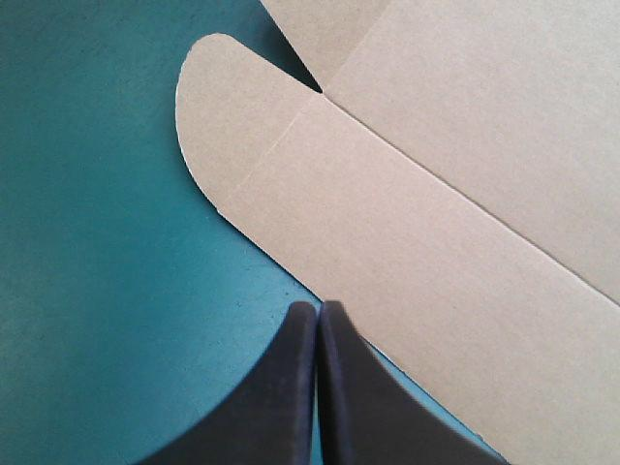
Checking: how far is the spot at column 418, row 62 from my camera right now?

34.9 cm

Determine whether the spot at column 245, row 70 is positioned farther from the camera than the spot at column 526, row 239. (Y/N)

Y

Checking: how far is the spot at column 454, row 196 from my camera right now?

30.7 cm

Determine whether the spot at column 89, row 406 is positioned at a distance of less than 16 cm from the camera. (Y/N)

N

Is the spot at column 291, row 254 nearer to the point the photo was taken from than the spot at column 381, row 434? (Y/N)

N

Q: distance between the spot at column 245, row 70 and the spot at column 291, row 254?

14.2 cm

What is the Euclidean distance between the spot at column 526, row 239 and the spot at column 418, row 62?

14.7 cm

